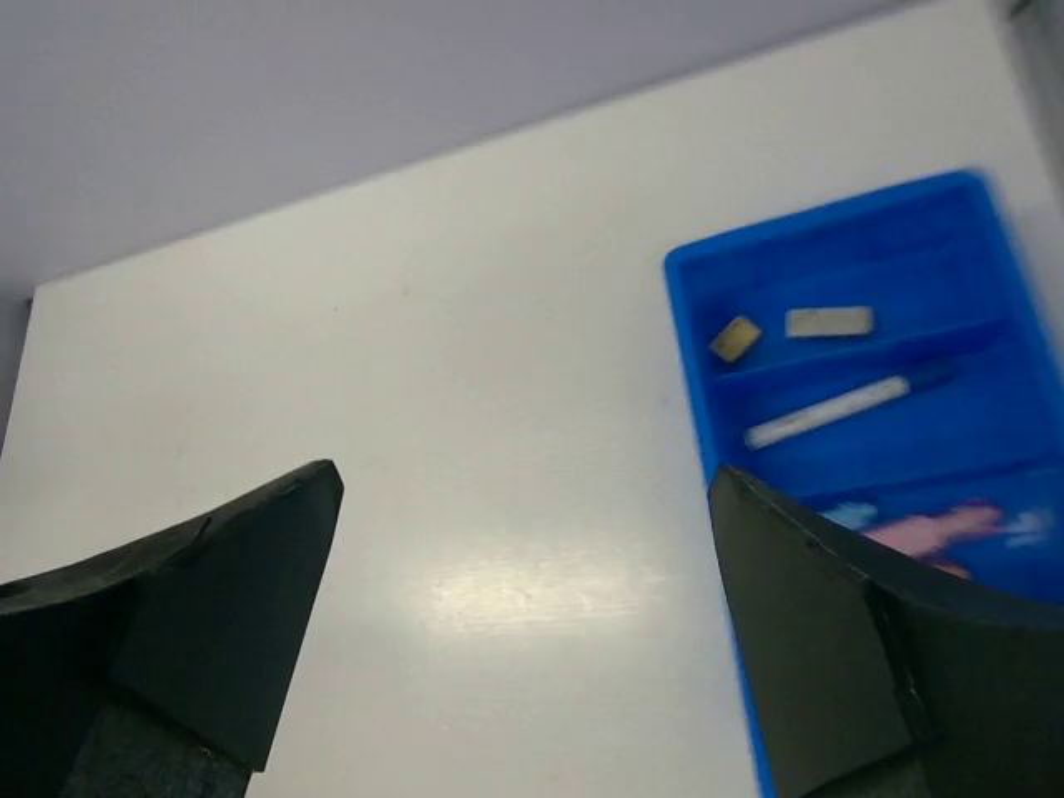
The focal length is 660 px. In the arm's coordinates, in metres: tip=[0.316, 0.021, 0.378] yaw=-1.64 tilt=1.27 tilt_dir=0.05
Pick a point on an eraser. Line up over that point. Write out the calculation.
Eraser: at (807, 323)
Where the gripper would land: (720, 595)
Gap right in the image ≈ 0.080 m
Gap up in the image ≈ 0.184 m
Image right, in the arm's axes = (cos(yaw), sin(yaw)) = (cos(-1.64), sin(-1.64)) = (-0.069, -0.998)
Image up, in the arm's axes = (-sin(yaw), cos(yaw)) = (0.998, -0.069)
Move = gap right × image right + gap up × image up = 0.080 × (-0.069, -0.998) + 0.184 × (0.998, -0.069) = (0.178, -0.093) m
New position = tip + move = (0.316, 0.021) + (0.178, -0.093) = (0.494, -0.072) m
Length of the move = √(0.178² + (-0.093)²) = 0.201 m
Lined up to begin with (within 0.02 m)? 0.201 ≥ 0.02, so no
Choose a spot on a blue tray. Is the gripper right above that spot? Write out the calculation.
Blue tray: at (918, 250)
Where the gripper would land: (720, 595)
Gap right in the image ≈ 0.162 m
Gap up in the image ≈ 0.231 m
Image right, in the arm's axes = (cos(yaw), sin(yaw)) = (cos(-1.64), sin(-1.64)) = (-0.069, -0.998)
Image up, in the arm's axes = (-sin(yaw), cos(yaw)) = (0.998, -0.069)
Move = gap right × image right + gap up × image up = 0.162 × (-0.069, -0.998) + 0.231 × (0.998, -0.069) = (0.219, -0.178) m
New position = tip + move = (0.316, 0.021) + (0.219, -0.178) = (0.535, -0.157) m
Length of the move = √(0.219² + (-0.178)²) = 0.282 m
Lined up (within 0.02 m)? 0.282 ≥ 0.02, so no
